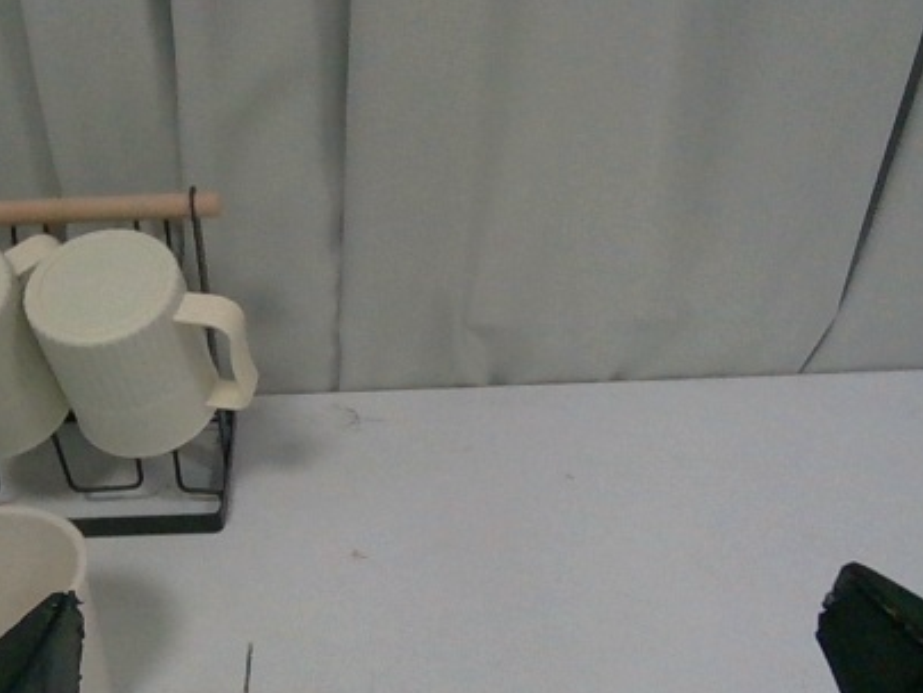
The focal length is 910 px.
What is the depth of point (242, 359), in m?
0.454
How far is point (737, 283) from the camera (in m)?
0.588
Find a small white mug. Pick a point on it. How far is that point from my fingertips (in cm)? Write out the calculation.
Where the fingertips would meet: at (411, 598), depth ≈ 10.0 cm
Small white mug: at (119, 324), depth ≈ 41.5 cm
Ahead = object depth − fingertip depth = 41.5 − 10.0 = 31.5 cm
Right of the fingertips ≈ -10.9 cm
Down from the fingertips ≈ -5.4 cm
Total distance = √(ahead² + right² + down²) = √(31.5² + (-10.9)² + (-5.4)²) = 33.8 cm
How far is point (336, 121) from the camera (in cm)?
51.8
